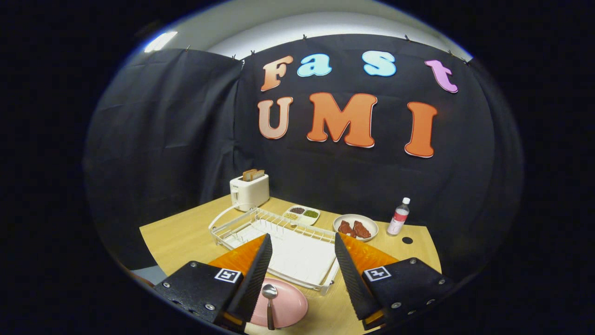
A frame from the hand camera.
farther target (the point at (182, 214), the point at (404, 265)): the point at (182, 214)
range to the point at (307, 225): 0.48 metres
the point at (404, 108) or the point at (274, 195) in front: the point at (404, 108)
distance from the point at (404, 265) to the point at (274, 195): 0.99 metres
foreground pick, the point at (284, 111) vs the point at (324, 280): the point at (324, 280)
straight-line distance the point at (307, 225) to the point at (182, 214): 0.58 metres
